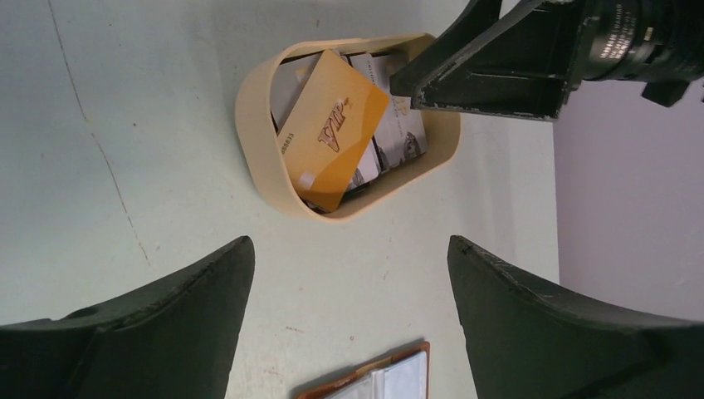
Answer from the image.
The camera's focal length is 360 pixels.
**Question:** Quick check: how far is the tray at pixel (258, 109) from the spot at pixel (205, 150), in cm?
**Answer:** About 4.1 centimetres

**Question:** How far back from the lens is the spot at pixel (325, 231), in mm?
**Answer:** About 256 millimetres

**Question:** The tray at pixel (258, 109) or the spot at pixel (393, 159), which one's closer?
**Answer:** The tray at pixel (258, 109)

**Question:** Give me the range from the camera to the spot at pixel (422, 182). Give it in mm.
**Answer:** About 338 millimetres

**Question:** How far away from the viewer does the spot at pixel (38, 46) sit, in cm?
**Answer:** About 14.6 centimetres

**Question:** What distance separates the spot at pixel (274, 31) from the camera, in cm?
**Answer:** About 22.4 centimetres

